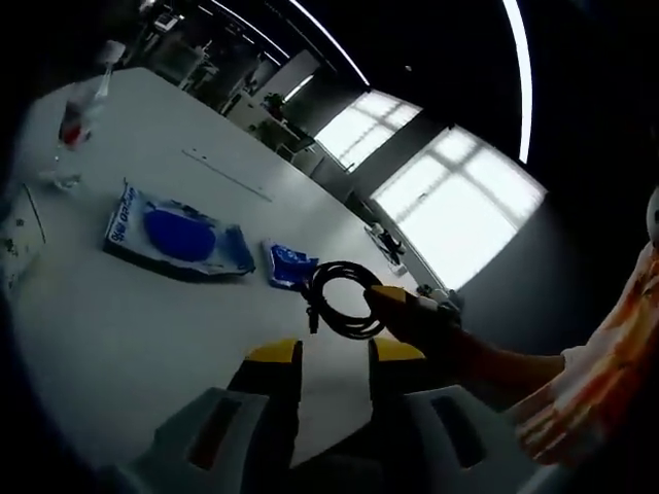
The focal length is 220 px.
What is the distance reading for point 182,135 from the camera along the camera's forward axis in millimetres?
404

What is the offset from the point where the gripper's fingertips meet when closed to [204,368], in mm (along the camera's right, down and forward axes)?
(-126, 71, 34)

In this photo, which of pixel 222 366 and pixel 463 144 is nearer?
pixel 222 366

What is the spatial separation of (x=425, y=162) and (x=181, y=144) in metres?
3.055

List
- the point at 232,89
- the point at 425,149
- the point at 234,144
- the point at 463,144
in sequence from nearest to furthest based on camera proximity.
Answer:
the point at 234,144 < the point at 232,89 < the point at 463,144 < the point at 425,149

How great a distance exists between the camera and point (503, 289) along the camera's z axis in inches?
67.09

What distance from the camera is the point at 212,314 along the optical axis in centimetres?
21.4

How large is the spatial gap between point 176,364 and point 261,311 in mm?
153

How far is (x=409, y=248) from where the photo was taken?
2522mm

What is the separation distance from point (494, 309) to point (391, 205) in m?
1.889

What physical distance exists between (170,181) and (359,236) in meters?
1.035

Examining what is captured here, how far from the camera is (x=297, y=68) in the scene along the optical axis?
4.264m

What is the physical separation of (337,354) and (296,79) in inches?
249.27

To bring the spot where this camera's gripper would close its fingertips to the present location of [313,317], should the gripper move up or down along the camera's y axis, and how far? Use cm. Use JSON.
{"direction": "down", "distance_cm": 3.1}

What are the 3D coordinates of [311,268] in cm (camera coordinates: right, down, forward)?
(-5.0, 4.7, 43.9)

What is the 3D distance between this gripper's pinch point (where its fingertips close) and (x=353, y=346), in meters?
0.312

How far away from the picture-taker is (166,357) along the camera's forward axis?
13.2 centimetres

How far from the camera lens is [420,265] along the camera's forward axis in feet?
7.796

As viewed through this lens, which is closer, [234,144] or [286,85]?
[234,144]

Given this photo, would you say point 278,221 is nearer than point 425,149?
Yes

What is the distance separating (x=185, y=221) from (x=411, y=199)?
283.5 cm

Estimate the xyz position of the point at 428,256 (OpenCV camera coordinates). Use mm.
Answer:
(1086, 137, 2384)

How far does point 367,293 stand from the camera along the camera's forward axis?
0.276 metres

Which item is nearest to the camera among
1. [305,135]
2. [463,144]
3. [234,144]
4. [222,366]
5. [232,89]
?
[222,366]

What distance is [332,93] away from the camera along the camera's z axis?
4.864 meters

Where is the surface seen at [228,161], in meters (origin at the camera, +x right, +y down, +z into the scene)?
(-0.304, -0.236, 0.524)

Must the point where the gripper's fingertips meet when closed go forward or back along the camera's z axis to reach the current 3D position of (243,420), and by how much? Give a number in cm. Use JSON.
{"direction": "back", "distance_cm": 8.0}
